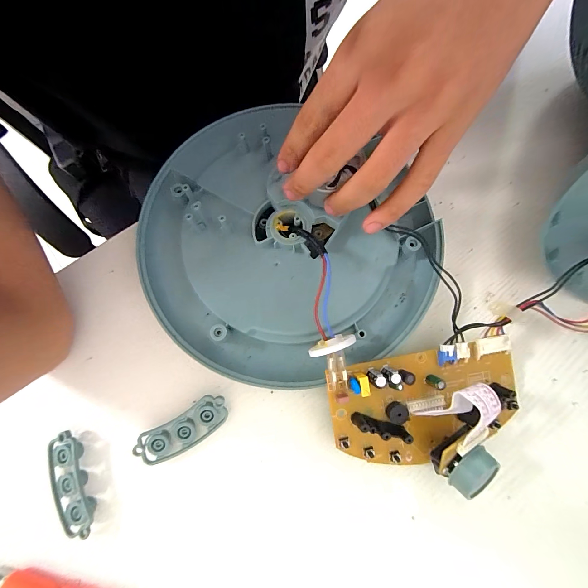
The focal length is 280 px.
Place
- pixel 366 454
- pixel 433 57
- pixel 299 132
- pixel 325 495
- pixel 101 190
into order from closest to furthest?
pixel 433 57 → pixel 299 132 → pixel 366 454 → pixel 325 495 → pixel 101 190

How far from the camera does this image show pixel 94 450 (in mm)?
218

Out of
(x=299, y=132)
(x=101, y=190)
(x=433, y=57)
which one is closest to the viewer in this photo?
(x=433, y=57)

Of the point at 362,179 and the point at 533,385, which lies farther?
the point at 533,385

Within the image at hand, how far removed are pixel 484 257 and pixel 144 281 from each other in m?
0.29

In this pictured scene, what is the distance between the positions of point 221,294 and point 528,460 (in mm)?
260

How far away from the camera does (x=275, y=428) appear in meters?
0.23

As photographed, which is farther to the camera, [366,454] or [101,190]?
[101,190]

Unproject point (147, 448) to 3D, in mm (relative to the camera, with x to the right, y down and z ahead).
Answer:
(-109, 114, 210)

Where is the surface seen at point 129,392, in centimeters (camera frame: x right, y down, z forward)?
(-13.0, 7.8, 22.5)

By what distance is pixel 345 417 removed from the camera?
202mm

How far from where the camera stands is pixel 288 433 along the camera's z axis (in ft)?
0.74

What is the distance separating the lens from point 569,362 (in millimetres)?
232

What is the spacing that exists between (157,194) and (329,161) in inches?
6.30

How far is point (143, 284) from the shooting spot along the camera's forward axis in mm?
221

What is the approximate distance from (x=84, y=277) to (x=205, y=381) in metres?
0.14

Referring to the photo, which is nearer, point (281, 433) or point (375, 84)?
point (375, 84)

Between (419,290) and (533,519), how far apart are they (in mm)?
180

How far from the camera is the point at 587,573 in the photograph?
19.6 centimetres

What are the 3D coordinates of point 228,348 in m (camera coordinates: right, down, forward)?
(-0.052, 0.043, 0.224)

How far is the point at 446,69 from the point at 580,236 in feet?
0.57

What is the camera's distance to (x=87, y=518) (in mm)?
199

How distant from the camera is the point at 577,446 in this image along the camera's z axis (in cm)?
20.8
